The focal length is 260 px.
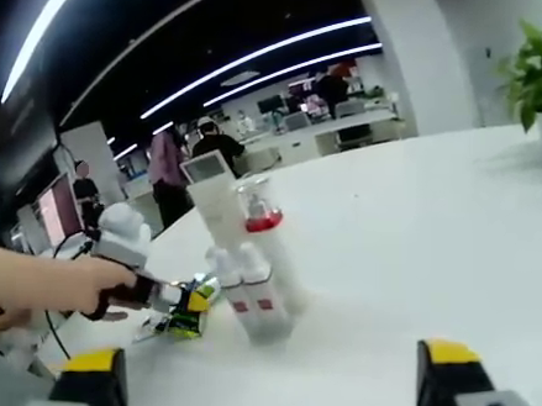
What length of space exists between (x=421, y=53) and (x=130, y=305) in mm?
2921

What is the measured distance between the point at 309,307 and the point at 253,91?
531.7 cm

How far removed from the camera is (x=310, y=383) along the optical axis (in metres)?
0.20

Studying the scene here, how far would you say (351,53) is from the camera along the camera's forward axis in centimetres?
475.6

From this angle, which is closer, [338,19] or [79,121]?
[338,19]

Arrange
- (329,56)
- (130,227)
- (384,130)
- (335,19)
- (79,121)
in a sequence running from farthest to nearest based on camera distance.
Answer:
(329,56), (79,121), (335,19), (384,130), (130,227)

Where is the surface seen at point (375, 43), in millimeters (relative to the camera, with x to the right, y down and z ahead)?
(2178, -3440, 4398)

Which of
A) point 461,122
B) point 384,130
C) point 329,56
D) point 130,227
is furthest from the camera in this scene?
point 329,56

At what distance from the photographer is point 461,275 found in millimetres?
240

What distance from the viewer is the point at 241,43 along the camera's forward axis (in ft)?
12.48

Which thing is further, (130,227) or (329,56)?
(329,56)

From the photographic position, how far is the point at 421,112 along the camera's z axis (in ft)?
7.32

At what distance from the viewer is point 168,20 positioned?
226.7 cm

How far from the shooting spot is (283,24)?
3.47 m

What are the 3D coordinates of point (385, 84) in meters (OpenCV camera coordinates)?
(2.487, -2.671, 4.873)

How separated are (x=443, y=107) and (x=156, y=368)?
2.98m

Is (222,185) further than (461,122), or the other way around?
(461,122)

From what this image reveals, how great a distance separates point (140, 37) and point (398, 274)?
3469mm

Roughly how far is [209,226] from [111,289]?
145mm

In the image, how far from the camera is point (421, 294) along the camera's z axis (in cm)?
24.6

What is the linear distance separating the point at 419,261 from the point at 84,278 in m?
0.41

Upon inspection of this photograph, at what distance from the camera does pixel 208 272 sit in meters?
0.49

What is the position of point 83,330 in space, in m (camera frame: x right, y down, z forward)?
(-0.428, 0.273, 0.417)
